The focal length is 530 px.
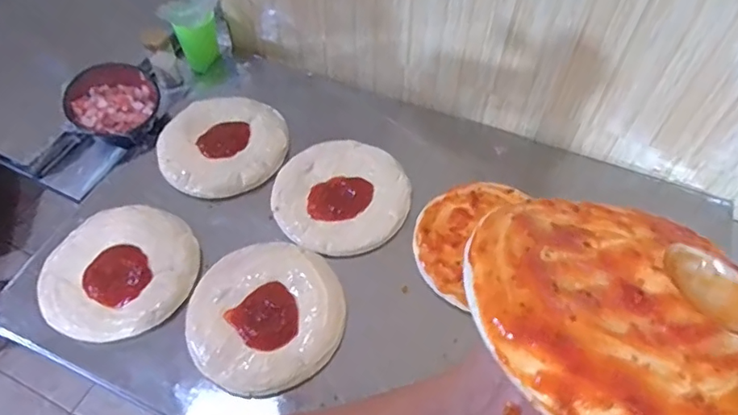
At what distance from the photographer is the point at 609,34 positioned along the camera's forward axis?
2.247ft

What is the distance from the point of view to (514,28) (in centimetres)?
74.0

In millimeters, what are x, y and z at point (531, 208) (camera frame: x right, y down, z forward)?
(119, 1, 383)

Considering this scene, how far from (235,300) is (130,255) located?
16.9 cm

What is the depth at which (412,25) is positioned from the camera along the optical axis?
32.36 inches

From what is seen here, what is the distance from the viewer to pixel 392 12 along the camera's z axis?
2.700ft

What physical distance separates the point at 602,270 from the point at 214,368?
1.583 ft

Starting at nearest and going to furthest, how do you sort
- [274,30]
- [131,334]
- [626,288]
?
1. [626,288]
2. [131,334]
3. [274,30]

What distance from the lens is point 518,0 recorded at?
70.5 cm

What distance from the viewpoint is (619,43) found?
690mm

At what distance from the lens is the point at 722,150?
0.737 metres

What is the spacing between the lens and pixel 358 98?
39.01 inches

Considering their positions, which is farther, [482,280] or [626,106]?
[626,106]

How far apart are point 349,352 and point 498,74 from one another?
19.66 inches

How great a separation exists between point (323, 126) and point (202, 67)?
260 mm

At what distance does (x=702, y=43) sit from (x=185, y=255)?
723 millimetres

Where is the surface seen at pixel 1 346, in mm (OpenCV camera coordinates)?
(-1041, 395, 1494)

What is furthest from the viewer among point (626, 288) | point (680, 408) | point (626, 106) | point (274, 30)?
point (274, 30)

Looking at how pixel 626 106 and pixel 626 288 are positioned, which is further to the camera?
pixel 626 106

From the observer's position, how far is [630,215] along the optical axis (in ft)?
1.288

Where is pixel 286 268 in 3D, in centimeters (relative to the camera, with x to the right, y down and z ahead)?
(-11.3, 8.4, 72.1)

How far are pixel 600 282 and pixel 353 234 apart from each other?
0.466 meters

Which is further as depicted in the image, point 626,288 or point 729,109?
point 729,109
